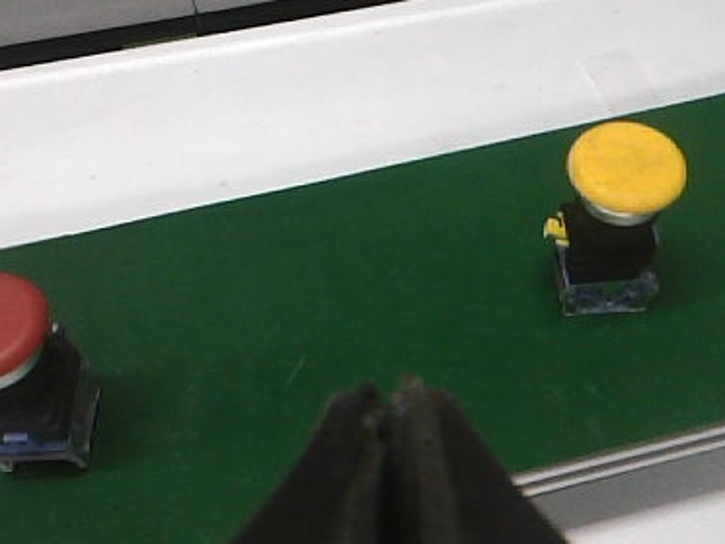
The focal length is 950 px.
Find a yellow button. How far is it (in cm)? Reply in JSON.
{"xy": [626, 166], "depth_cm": 32.1}
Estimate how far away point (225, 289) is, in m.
0.375
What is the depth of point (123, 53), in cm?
55.9
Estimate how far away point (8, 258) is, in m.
0.388
